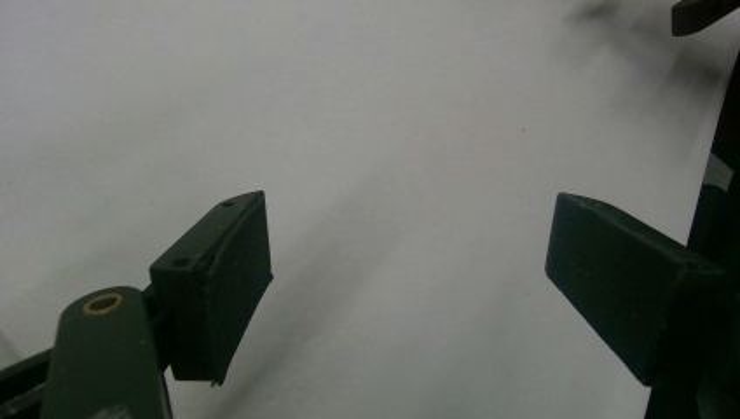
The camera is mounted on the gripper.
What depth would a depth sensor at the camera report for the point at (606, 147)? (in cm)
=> About 23.4 cm.
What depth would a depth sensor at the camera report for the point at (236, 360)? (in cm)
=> About 13.0 cm.
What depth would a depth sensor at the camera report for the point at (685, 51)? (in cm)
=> About 31.2 cm.
